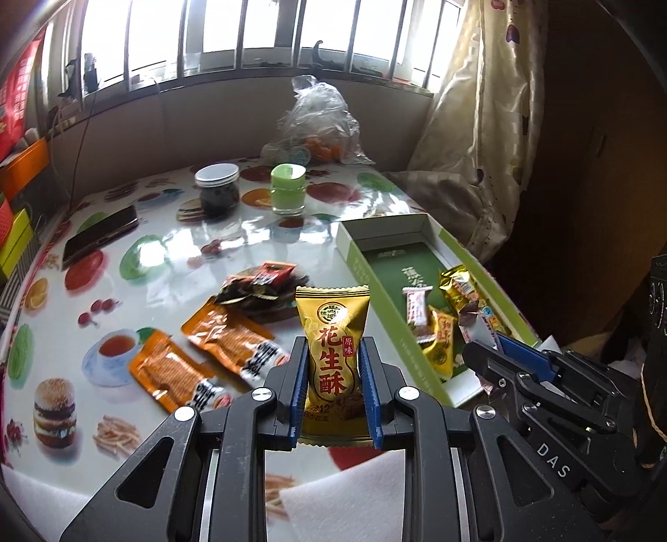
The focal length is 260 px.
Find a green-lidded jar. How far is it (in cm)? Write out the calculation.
Pixel: (287, 187)
Edges: (270, 189), (305, 190)
Size in pixels = √((305 − 270)² + (190 − 189)²) = 35 px
Physical size ≈ 5.1 cm
Distance from the camera = focal length × physical size ÷ size in pixels = 260 × 5.1 ÷ 35 = 37.9 cm
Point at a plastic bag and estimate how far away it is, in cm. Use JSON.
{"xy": [320, 121], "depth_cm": 44.7}
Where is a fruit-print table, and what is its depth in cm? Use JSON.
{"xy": [124, 267], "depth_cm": 26.4}
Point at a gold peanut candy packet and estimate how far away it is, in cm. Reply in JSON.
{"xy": [332, 332], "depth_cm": 11.5}
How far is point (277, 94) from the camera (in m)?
0.49
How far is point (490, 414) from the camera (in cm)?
6.1
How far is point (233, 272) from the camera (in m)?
0.28
